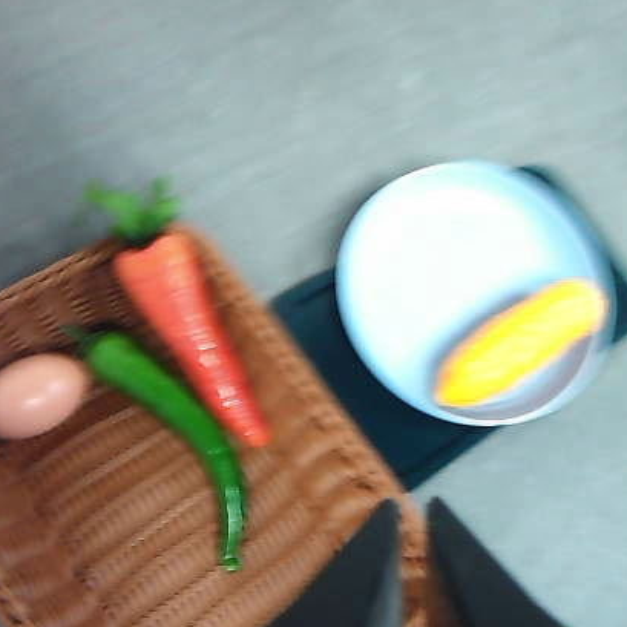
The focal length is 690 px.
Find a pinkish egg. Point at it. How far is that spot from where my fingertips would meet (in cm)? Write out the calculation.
Where the fingertips would meet: pixel (418, 517), depth ≈ 12.3 cm
Pinkish egg: pixel (28, 396), depth ≈ 38.9 cm
Ahead = object depth - fingertip depth = 38.9 - 12.3 = 26.6 cm
Right of the fingertips ≈ -21.5 cm
Down from the fingertips ≈ -0.4 cm
Straight-line distance = √(ahead² + right² + down²) = √(26.6² + (-21.5)² + (-0.4)²) = 34.2 cm
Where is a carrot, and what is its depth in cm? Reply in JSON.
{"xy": [161, 273], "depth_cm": 40.1}
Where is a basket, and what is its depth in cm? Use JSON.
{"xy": [80, 526], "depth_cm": 41.0}
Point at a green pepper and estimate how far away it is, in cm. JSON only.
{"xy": [120, 364], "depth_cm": 41.3}
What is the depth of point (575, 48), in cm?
63.8
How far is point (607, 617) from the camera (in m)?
0.473
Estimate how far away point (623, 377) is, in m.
0.539
